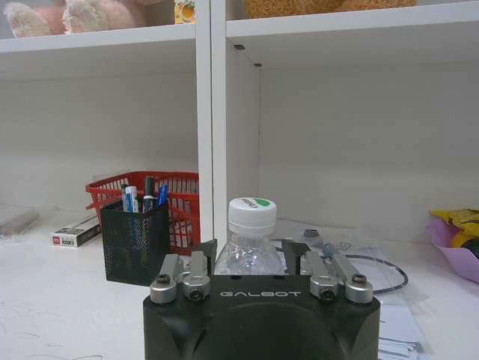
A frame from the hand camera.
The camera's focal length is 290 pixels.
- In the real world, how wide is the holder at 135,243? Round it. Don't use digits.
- Ten centimetres.
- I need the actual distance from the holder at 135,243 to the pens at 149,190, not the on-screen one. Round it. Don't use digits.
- Nine centimetres.
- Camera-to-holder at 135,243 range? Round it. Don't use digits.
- Forty centimetres.
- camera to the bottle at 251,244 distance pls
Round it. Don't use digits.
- Twenty centimetres.
